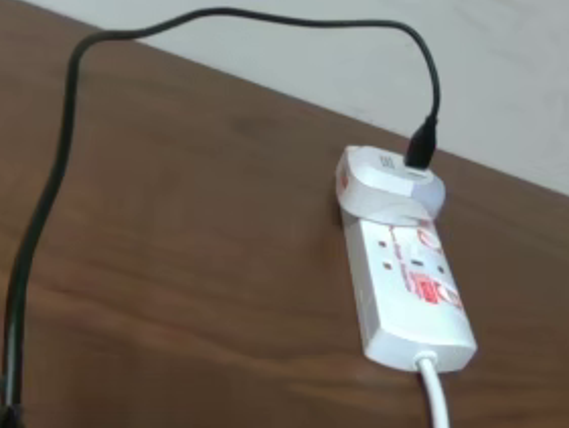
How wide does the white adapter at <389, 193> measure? 46 millimeters
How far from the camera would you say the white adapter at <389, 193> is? 421 millimeters
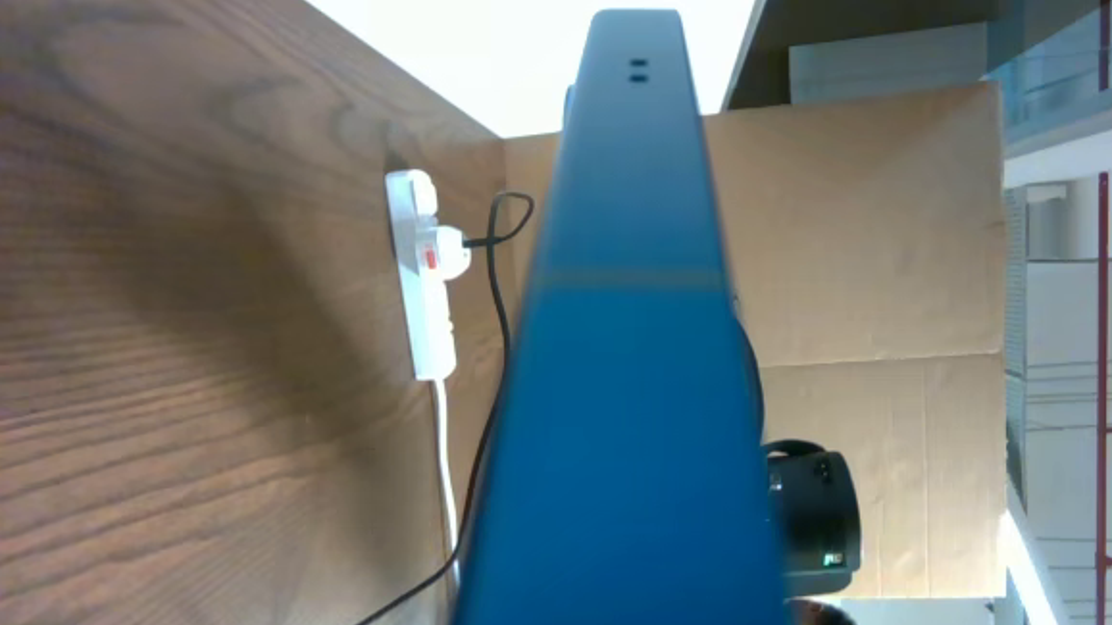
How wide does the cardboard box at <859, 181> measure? 363 millimeters
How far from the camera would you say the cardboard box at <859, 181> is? 941 millimeters
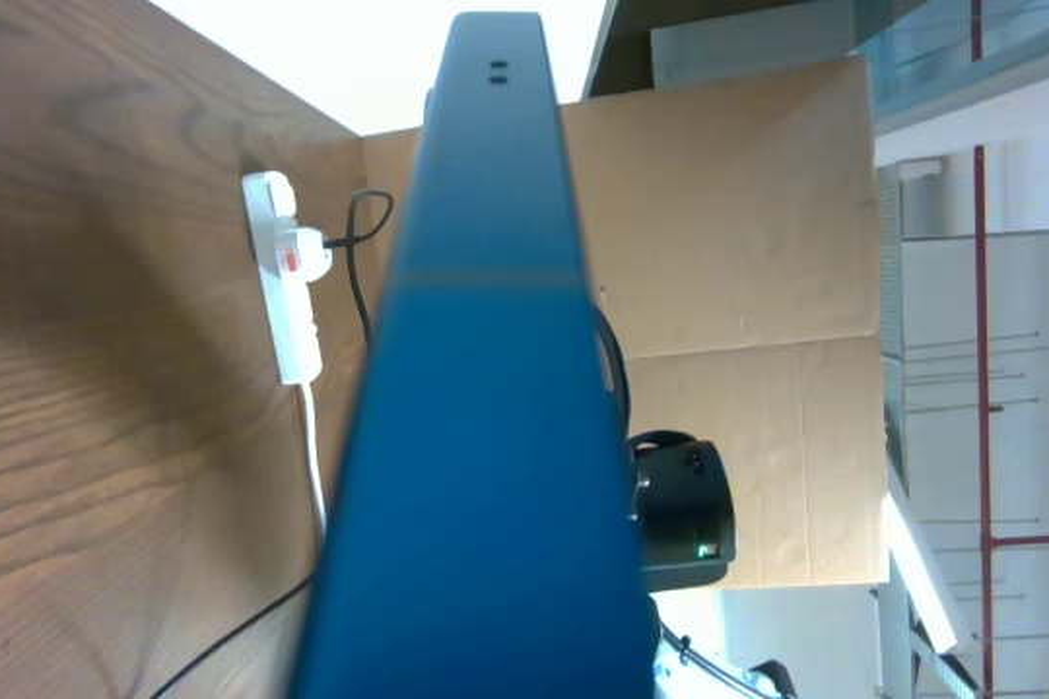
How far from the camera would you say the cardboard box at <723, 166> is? 928 millimeters
